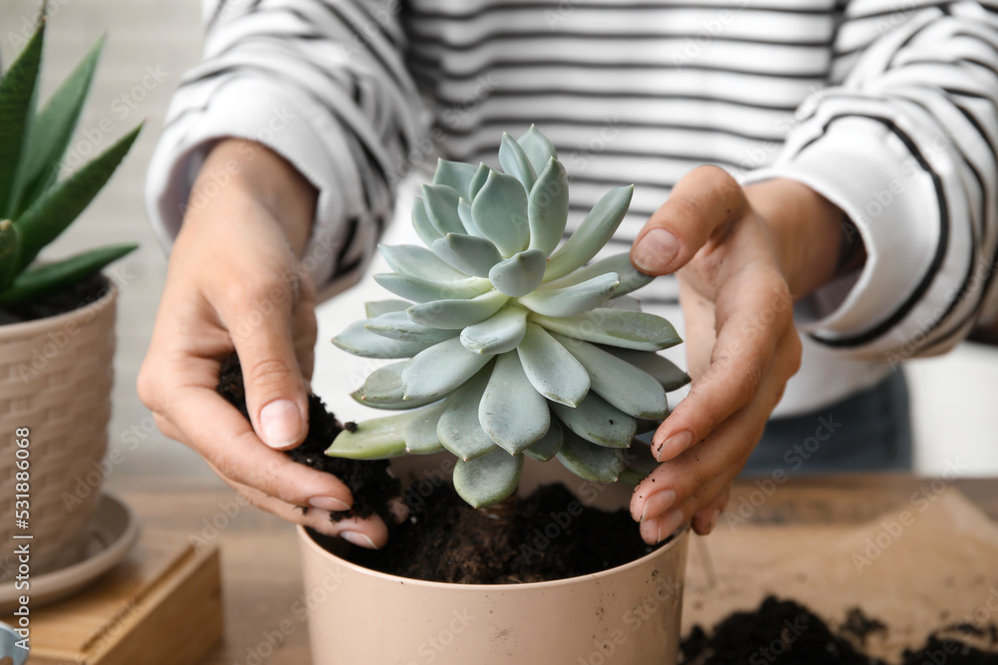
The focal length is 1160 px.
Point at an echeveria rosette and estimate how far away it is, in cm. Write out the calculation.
Position in the image: (509, 330)
Edges: (497, 500), (530, 130)
Size in the image = sqrt((530 - 497)^2 + (500 - 130)^2) = 371 px
Real size ≈ 11.8 cm
Depth = focal length * real size / size in the image = 1160 * 11.8 / 371 = 36.9 cm
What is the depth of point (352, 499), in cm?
39.0
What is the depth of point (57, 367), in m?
0.48
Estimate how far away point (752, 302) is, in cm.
39.7
